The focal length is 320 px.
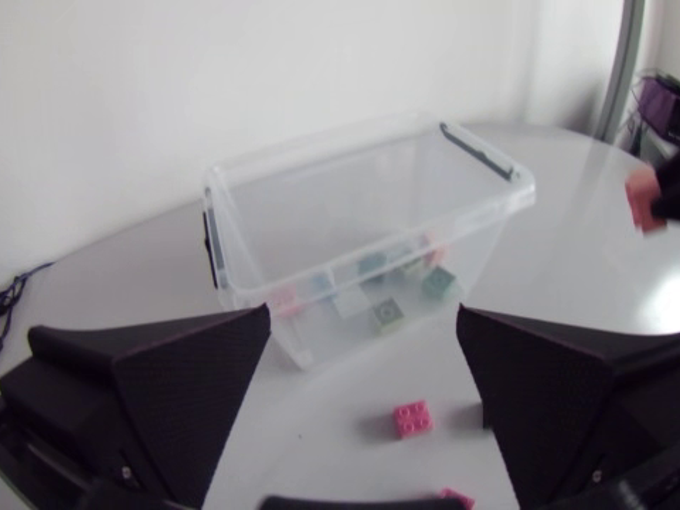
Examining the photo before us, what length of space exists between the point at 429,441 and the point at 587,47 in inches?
50.24

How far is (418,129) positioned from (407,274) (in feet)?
0.675

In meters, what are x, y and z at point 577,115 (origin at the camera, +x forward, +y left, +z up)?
(0.927, -0.936, 0.540)

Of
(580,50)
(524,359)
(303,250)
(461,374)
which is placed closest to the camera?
(524,359)

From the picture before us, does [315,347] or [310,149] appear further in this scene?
[310,149]

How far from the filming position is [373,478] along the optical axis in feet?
0.824

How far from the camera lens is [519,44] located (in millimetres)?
616

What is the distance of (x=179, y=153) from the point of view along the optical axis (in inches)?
19.92

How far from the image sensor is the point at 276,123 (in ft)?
1.810

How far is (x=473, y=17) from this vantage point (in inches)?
20.81

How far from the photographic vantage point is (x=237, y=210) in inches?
13.17

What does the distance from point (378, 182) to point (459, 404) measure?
10.95 inches

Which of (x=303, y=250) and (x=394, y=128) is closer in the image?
(x=394, y=128)

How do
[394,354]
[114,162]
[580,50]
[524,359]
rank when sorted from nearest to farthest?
[524,359], [394,354], [114,162], [580,50]

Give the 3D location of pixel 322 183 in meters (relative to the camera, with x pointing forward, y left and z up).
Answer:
(0.360, 0.021, 0.081)

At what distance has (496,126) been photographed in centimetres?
71.1

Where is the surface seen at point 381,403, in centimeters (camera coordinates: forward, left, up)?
(30.4, -4.1, -15.3)

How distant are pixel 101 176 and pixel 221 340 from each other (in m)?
0.573

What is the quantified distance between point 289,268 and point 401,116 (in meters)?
0.236

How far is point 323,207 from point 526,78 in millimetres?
777

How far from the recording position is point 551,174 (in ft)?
1.818

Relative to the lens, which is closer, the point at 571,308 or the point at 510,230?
the point at 571,308

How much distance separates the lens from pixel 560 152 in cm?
61.9
